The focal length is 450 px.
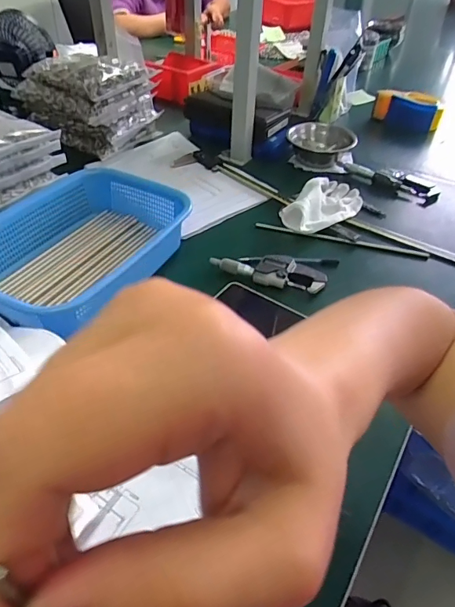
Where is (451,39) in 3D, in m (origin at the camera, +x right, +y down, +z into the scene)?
(0.845, -0.996, 1.699)

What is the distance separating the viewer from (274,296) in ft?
1.91

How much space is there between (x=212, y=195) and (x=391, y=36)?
88.7 cm

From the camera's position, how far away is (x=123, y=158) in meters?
0.82

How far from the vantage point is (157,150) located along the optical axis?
83.7cm

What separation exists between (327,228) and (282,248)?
7.5 centimetres

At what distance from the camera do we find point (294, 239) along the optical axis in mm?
671

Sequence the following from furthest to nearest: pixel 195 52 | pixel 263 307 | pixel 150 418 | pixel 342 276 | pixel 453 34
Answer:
pixel 453 34
pixel 195 52
pixel 342 276
pixel 263 307
pixel 150 418

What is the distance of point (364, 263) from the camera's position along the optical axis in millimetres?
637

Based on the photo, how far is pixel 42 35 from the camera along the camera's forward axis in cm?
85.7

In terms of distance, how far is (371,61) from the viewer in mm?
1179

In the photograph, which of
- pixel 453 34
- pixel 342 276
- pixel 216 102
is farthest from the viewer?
pixel 453 34

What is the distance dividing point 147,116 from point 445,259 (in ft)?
1.93

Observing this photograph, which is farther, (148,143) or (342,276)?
(148,143)

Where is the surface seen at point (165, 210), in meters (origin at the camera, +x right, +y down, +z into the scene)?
(-0.091, -0.136, 0.656)

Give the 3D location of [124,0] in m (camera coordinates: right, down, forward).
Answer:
(-0.310, -0.910, 1.351)

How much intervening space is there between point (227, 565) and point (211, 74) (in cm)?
107.3

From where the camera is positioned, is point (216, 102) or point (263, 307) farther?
point (216, 102)

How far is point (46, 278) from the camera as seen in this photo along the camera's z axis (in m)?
0.59

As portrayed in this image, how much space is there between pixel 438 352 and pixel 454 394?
27 millimetres

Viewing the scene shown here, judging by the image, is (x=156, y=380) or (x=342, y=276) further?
(x=342, y=276)

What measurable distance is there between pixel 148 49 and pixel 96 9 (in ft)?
2.40

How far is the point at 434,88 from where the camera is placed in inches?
74.52
